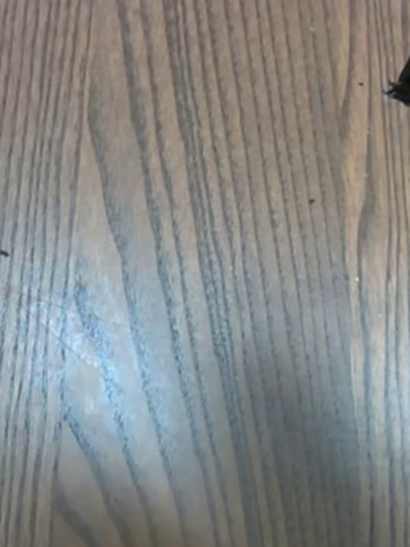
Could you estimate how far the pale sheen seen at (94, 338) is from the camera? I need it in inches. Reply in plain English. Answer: The depth of the pale sheen seen at (94, 338) is 8.2 inches.
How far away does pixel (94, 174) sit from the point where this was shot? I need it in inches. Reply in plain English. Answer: The picture puts pixel (94, 174) at a depth of 9.2 inches.
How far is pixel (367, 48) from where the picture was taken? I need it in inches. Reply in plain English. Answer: Pixel (367, 48) appears at a camera distance of 11.2 inches.
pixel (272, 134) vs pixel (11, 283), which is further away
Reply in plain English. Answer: Between pixel (11, 283) and pixel (272, 134), the one that lies farther from the camera is pixel (272, 134).
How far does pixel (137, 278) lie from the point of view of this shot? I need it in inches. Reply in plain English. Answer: The distance between the lens and pixel (137, 278) is 8.6 inches.
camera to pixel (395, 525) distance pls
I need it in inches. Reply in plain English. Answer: In this image, the depth of pixel (395, 525) is roughly 7.7 inches.
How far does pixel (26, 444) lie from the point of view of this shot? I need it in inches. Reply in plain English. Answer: The range from the camera to pixel (26, 444) is 7.5 inches.
